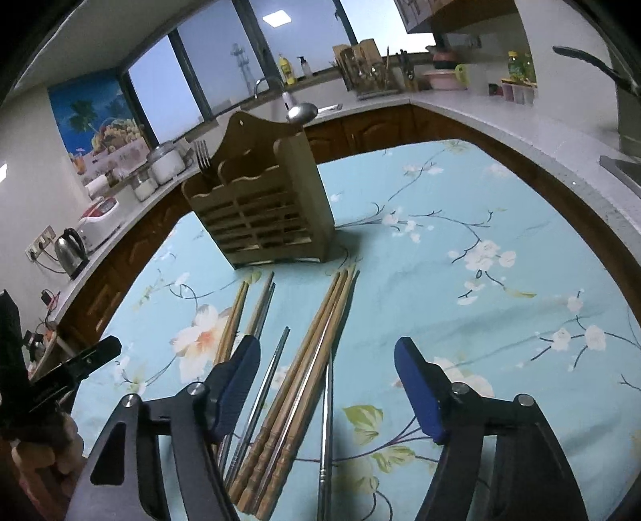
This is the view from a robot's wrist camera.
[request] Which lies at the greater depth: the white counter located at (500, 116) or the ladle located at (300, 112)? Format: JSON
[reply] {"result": "white counter"}
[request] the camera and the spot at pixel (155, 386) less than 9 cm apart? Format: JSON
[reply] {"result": false}
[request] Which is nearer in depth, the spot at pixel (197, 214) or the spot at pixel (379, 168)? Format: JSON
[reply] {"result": "spot at pixel (197, 214)"}
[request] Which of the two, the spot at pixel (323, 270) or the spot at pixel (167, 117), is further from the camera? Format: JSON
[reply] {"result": "spot at pixel (167, 117)"}
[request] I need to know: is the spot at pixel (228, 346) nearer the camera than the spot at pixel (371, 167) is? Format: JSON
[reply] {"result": true}
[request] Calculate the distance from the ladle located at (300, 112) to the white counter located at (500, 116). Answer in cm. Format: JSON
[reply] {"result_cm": 52.8}
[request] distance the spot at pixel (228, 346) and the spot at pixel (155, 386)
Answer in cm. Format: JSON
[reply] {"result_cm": 11.5}
